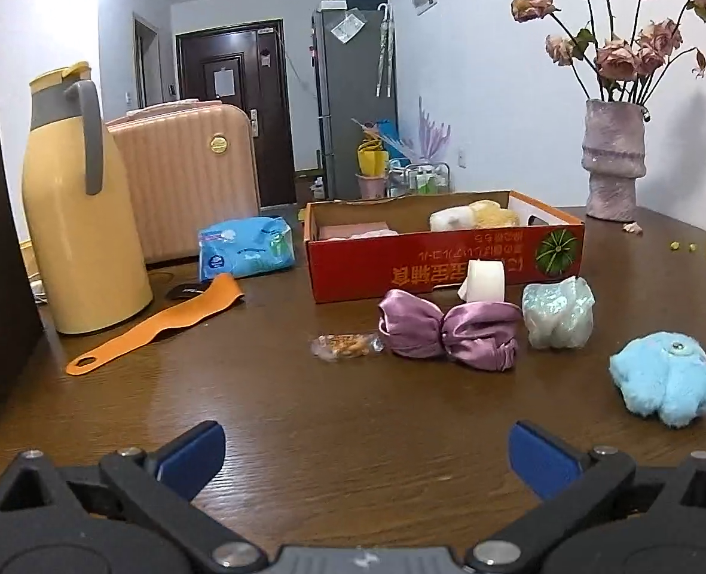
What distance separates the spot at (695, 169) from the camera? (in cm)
72.5 centimetres
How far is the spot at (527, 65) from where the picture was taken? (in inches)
53.3 inches
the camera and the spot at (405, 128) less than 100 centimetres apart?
no
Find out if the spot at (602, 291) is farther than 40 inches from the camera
no
